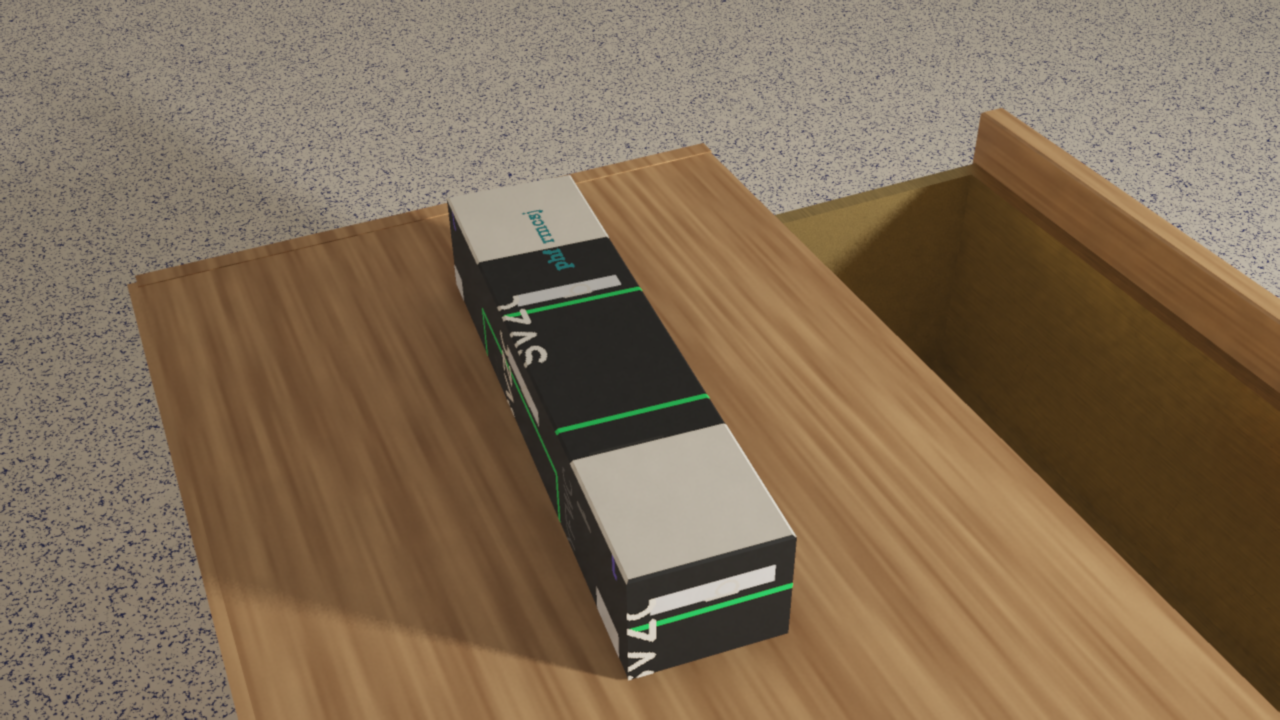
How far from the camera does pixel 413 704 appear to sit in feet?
1.098

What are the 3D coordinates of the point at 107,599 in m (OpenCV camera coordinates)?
(-0.309, 0.139, 0.764)

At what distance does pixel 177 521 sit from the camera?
814mm

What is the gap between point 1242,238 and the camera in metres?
1.053

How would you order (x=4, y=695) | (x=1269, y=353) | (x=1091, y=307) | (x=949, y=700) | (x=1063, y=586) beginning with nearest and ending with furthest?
1. (x=949, y=700)
2. (x=1063, y=586)
3. (x=1269, y=353)
4. (x=1091, y=307)
5. (x=4, y=695)

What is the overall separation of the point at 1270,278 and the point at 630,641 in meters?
0.845

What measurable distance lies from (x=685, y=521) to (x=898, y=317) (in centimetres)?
34.0

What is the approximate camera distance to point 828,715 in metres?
0.331

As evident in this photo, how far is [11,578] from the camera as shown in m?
0.778

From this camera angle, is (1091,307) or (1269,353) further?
(1091,307)

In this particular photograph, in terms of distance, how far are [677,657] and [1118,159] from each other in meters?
0.946

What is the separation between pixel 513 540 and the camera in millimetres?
380

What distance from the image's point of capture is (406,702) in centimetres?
33.5

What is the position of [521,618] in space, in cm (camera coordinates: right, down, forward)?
(-3.2, 7.0, 35.7)

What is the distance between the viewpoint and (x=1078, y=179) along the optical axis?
55.6 cm

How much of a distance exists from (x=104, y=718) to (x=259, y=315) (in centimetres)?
34.3

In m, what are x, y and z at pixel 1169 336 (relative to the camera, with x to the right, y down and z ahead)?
(0.209, -0.009, 0.518)

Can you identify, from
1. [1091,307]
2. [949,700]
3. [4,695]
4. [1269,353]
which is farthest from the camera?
[4,695]

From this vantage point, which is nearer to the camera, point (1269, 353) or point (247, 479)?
point (247, 479)

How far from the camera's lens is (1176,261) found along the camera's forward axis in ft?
1.690

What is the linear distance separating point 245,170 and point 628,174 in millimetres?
705

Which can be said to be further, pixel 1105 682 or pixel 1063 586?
pixel 1063 586

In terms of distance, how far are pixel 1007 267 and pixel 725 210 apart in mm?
160
